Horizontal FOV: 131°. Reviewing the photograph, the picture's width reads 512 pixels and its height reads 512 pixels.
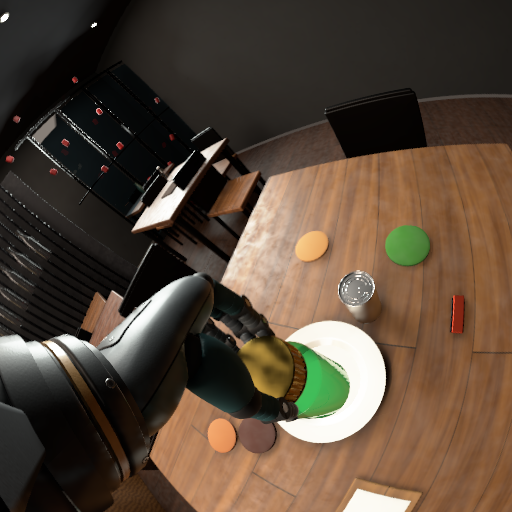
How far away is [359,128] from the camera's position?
0.765 m

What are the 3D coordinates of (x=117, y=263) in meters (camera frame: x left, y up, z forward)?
(1.538, -0.083, 2.155)

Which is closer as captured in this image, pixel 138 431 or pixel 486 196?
pixel 138 431

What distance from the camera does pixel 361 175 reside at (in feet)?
2.080

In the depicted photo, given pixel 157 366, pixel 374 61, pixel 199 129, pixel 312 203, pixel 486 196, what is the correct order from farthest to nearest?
pixel 199 129 > pixel 374 61 > pixel 312 203 > pixel 486 196 > pixel 157 366

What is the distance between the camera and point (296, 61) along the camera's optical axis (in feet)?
6.396

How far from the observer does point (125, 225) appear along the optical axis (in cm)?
344.4

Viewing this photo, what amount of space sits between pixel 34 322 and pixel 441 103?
4898 mm

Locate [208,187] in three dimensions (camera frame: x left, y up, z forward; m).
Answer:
(0.409, 0.591, 1.836)

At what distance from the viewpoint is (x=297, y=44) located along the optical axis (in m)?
1.733

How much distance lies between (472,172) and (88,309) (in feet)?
9.532

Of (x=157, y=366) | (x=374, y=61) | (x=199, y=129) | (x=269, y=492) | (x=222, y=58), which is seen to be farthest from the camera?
(x=199, y=129)

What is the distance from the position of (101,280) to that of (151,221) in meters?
0.970

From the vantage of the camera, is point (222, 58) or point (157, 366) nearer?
point (157, 366)

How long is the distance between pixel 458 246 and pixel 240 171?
2031mm

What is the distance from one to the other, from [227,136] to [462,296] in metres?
3.938

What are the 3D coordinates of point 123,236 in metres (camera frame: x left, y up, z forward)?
(2.313, 0.340, 3.422)

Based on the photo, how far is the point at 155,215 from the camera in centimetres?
181.4

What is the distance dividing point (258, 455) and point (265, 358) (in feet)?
1.357

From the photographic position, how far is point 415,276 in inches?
15.31

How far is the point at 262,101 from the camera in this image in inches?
104.50

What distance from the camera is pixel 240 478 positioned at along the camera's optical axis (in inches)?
13.22

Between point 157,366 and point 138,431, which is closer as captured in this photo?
point 138,431
